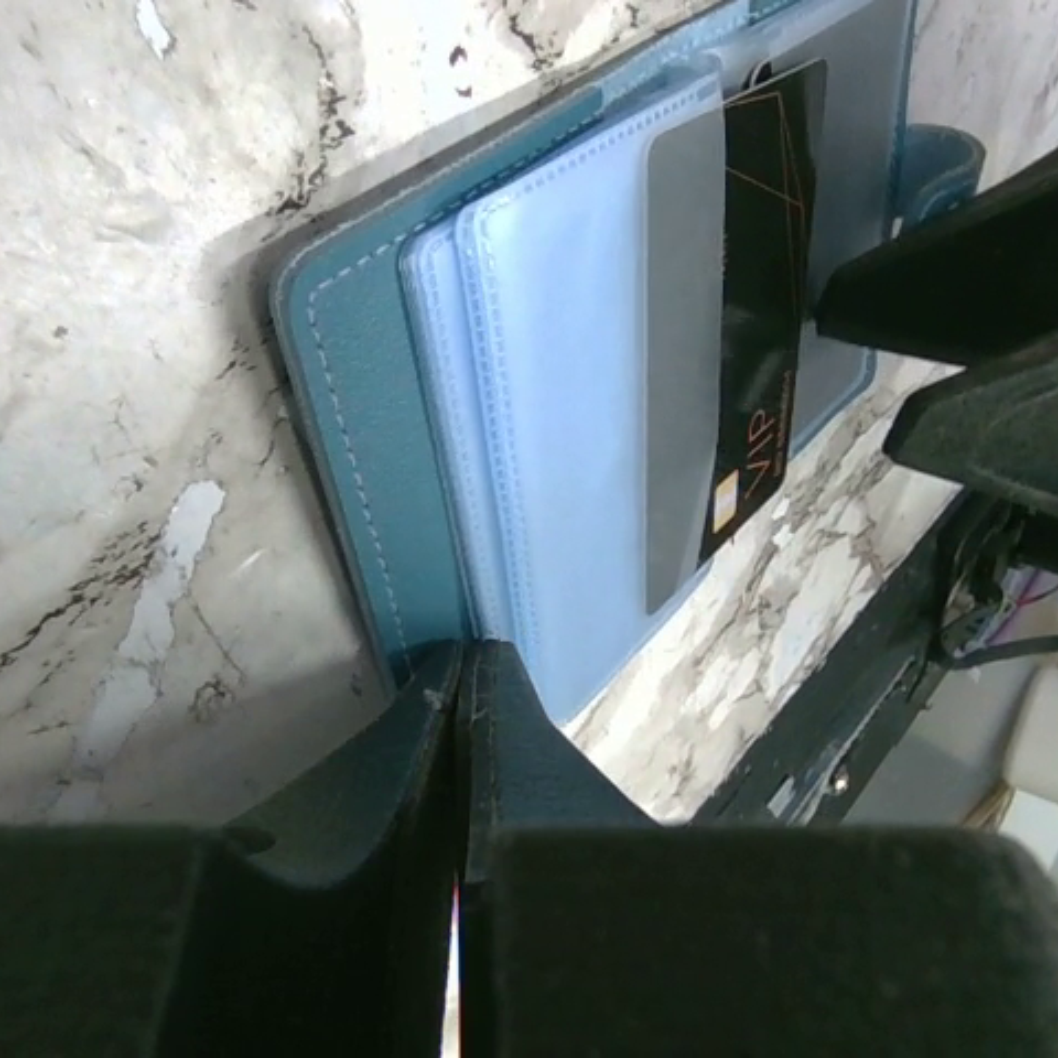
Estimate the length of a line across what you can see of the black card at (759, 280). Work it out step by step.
Real size ≈ 8.5 cm
Edges: (741, 526), (776, 73)
Size in pixels = sqrt((776 - 741)^2 + (526 - 73)^2) = 454 px
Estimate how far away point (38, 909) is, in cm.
3.2
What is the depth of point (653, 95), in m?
0.132
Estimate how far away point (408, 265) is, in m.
0.108
